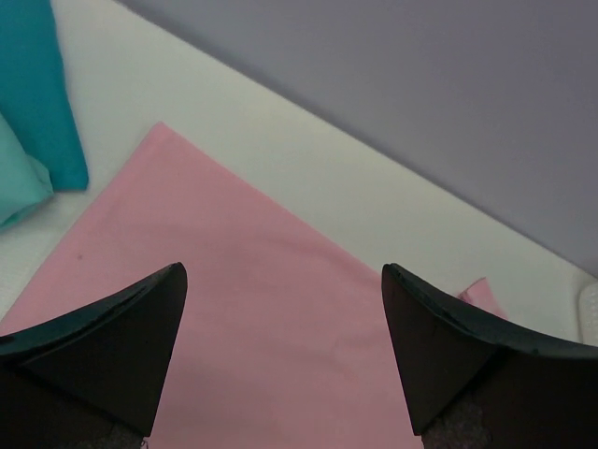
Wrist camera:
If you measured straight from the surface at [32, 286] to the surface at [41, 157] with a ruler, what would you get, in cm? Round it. Somewhere around 10 cm.
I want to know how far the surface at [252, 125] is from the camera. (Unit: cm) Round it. I'd estimate 42 cm.
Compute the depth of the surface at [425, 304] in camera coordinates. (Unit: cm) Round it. 10 cm or so.
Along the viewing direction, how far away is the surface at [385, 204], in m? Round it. Estimated at 0.47 m.
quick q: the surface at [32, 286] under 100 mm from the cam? No
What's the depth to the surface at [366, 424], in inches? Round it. I'd say 15 in.
